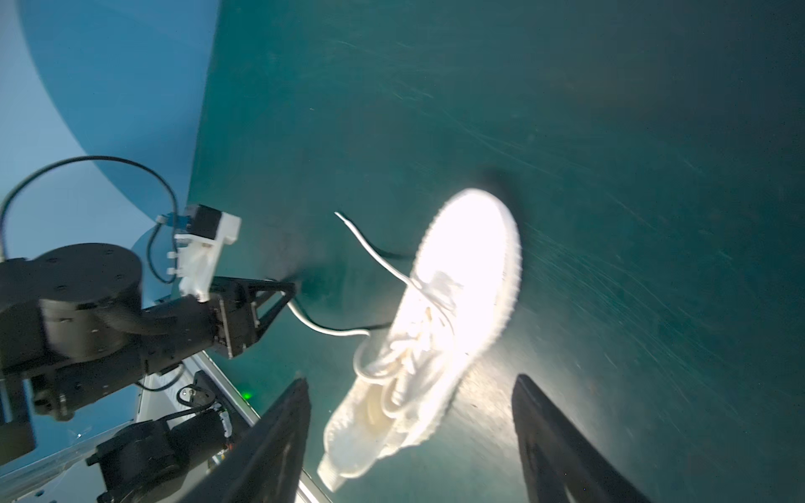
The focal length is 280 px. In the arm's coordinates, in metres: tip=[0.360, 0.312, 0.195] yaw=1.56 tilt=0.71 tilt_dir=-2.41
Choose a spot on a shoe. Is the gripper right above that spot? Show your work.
Shoe: at (459, 297)
Where the gripper would land: (496, 304)
Offset right in the image ~ -0.028 m
Offset up in the image ~ 0.005 m
Image right, in the arm's axes = (cos(yaw), sin(yaw)) = (cos(1.56), sin(1.56)) = (0.011, 1.000)
Image up, in the arm's axes = (-sin(yaw), cos(yaw)) = (-1.000, 0.011)
Move = offset right * image right + offset up * image up = -0.028 * (0.011, 1.000) + 0.005 * (-1.000, 0.011) = (-0.005, -0.028) m
Target = tip + move = (0.360, 0.312) + (-0.005, -0.028) = (0.355, 0.284) m
Distance to move = sqrt((-0.005)**2 + (-0.028)**2) = 0.028 m
Lined up (within 0.02 m)? 0.028 >= 0.02, so no
